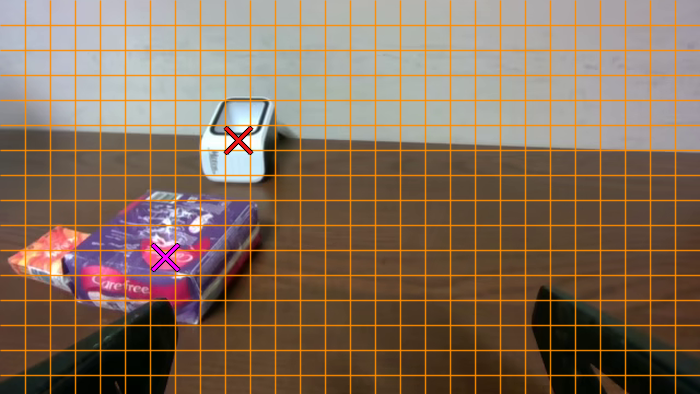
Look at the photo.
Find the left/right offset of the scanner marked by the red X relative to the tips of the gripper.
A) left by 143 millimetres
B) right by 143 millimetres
A) left by 143 millimetres
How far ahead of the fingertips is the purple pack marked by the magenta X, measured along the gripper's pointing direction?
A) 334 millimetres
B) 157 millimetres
B) 157 millimetres
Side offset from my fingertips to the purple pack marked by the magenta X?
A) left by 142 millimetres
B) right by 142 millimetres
A) left by 142 millimetres
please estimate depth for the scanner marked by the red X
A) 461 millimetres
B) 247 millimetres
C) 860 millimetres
A) 461 millimetres
